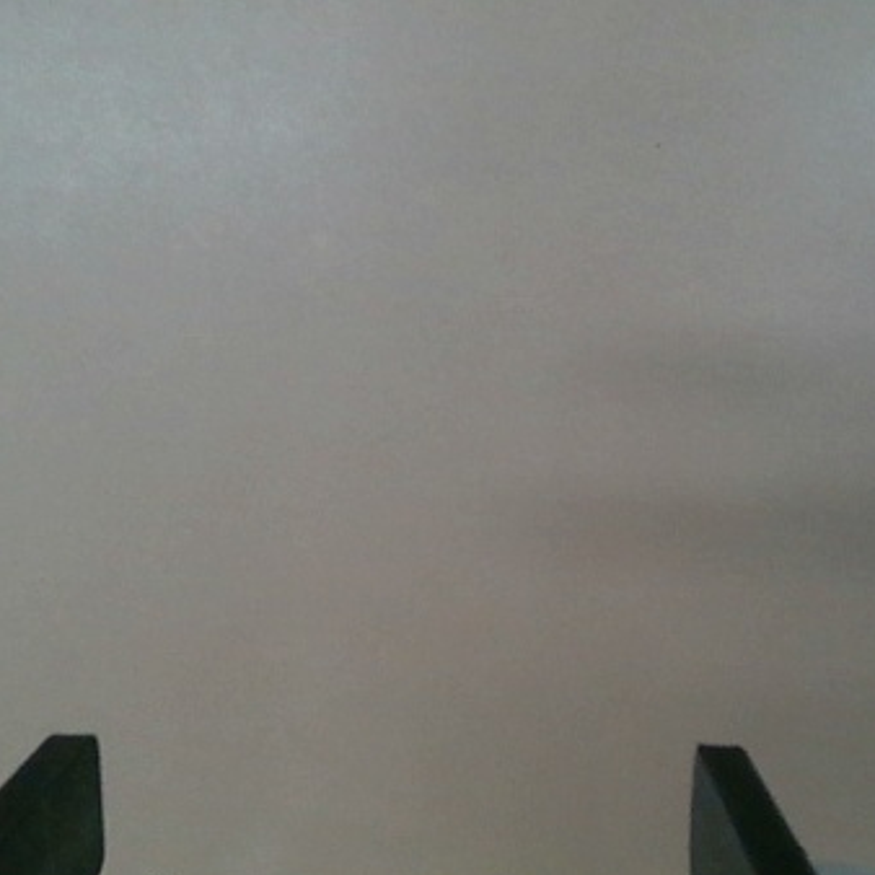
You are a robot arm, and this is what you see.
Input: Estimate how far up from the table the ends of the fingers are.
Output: The drop is 17.3 inches.
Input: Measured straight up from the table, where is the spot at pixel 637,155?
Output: It's 0.0 inches up.
